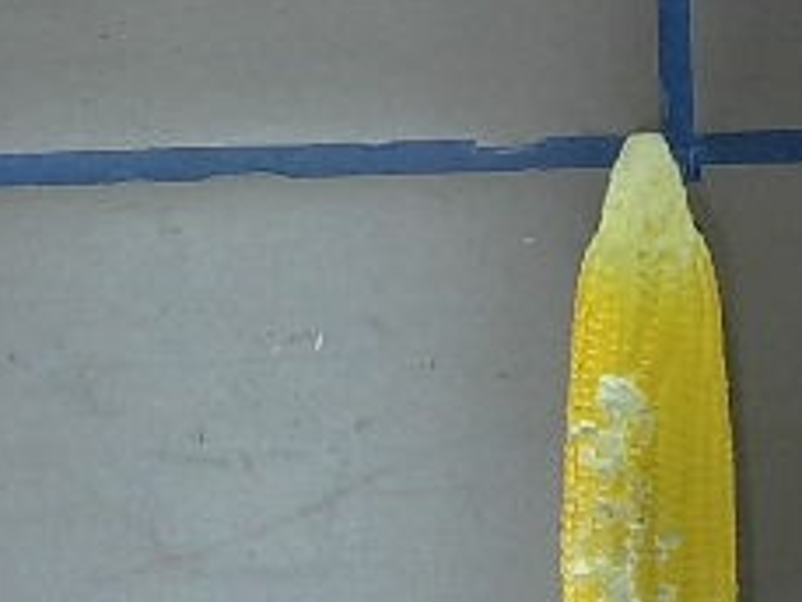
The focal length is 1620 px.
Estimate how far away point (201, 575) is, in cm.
50.6
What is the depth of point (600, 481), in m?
0.474
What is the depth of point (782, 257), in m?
0.494
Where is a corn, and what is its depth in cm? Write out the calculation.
Position in the image: (649, 551)
Edges: (565, 449), (730, 449)
Apparent span = 730 - 565 = 165 px
True span ≈ 4.9 cm
Depth = focal length * true span / apparent span = 1620 * 4.9 / 165 = 48.1 cm
